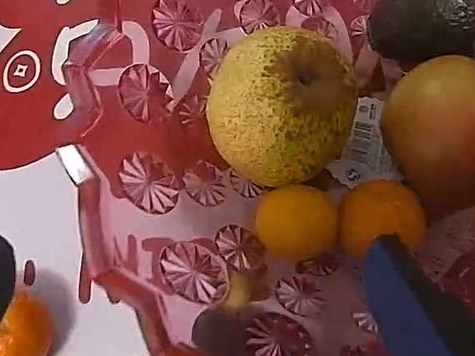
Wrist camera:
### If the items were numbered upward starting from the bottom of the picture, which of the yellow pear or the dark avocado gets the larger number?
the dark avocado

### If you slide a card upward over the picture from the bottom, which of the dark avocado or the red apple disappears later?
the dark avocado

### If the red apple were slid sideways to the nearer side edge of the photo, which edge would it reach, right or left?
right

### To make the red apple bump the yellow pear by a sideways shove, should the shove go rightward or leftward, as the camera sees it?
leftward

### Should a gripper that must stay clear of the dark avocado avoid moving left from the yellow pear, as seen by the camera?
no

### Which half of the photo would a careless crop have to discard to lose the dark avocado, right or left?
right

